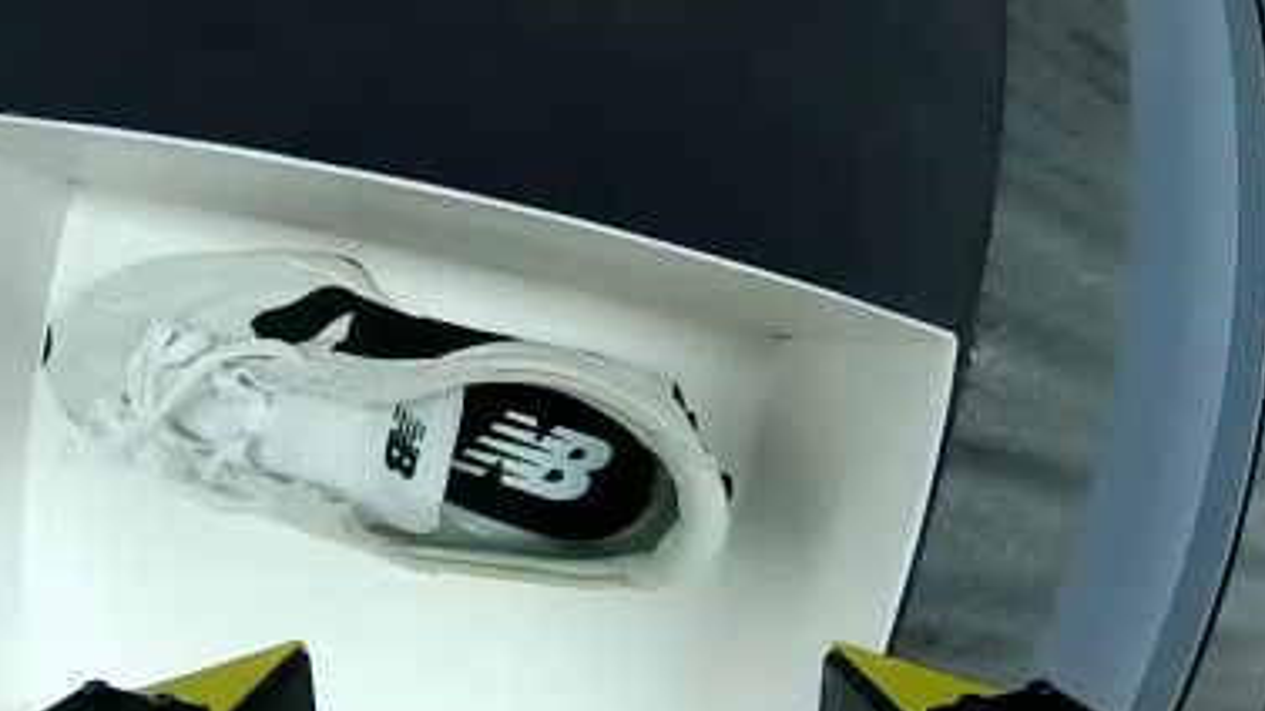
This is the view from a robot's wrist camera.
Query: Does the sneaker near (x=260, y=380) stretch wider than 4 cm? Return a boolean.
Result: True
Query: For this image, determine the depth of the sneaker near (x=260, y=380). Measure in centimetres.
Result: It's 23 cm away.
